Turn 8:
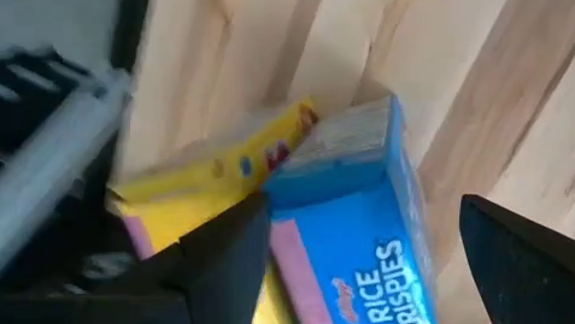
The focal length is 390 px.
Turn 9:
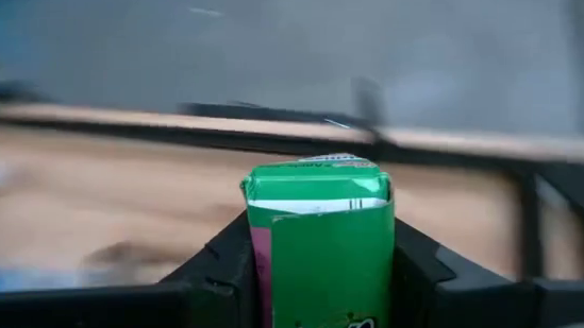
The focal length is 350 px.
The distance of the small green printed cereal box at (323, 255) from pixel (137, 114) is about 0.470 meters.
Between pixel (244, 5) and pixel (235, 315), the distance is 1.727 meters.
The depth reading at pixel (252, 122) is 0.447 meters.
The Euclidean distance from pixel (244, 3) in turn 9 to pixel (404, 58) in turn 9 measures 0.823 meters.
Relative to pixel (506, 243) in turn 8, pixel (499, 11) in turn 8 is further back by 0.109 meters.
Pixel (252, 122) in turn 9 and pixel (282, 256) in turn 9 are 0.381 meters apart.
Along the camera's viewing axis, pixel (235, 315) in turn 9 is 0.061 meters out.
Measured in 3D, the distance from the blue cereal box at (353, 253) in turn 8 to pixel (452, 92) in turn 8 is 0.129 meters.
